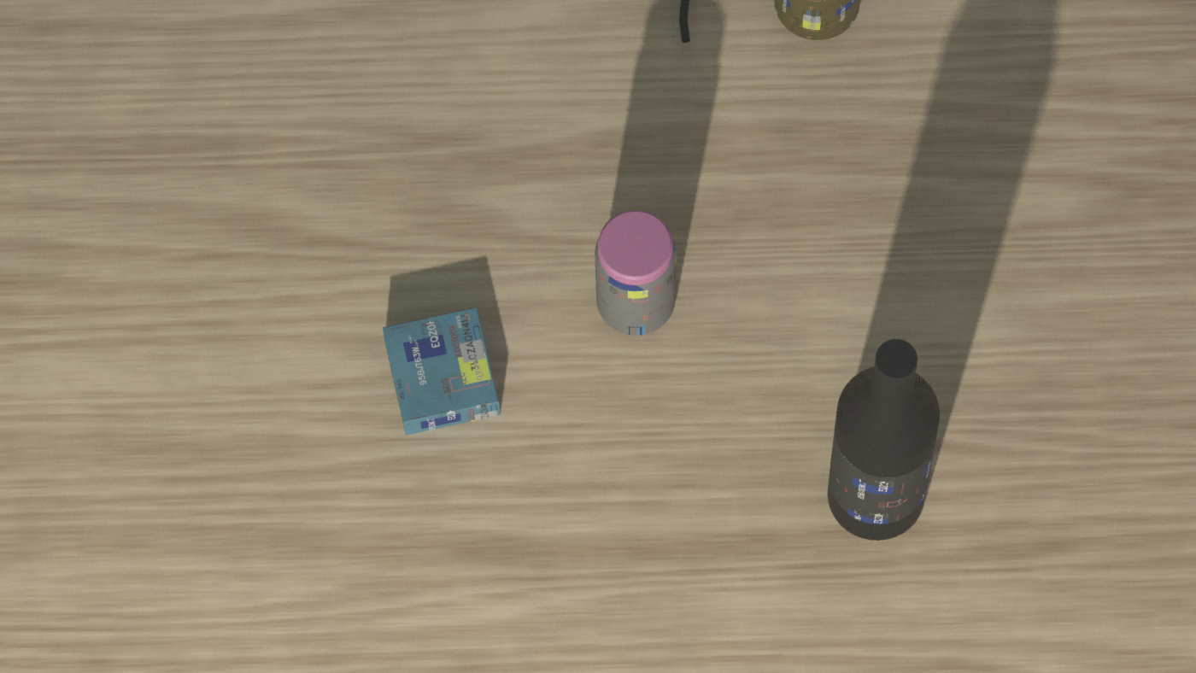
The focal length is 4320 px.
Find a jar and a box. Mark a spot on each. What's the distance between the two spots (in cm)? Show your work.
Jar: pixel (636, 272), depth ~ 329.5 cm
Box: pixel (441, 371), depth ~ 336.5 cm
Offset across the image ~ 16.9 cm
Depth offset = 336.5 - 329.5 = 7.0 cm
Straight-line distance = sqrt(offset across the image**2 + depth offset**2) = sqrt(16.9**2 + 7.0**2) = 18.3 cm
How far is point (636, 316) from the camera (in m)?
3.36
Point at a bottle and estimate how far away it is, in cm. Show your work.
Position in the image: (883, 446)
Opposite edges: (834, 431), (934, 447)
Apparent size = sqrt((934 - 834)**2 + (447 - 431)**2) = 101 px
True size ~ 7.5 cm
Depth = focal length * true size / apparent size = 4320 * 7.5 / 101 = 320.8 cm
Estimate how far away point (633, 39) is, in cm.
349.8
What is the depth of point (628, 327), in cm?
338.5
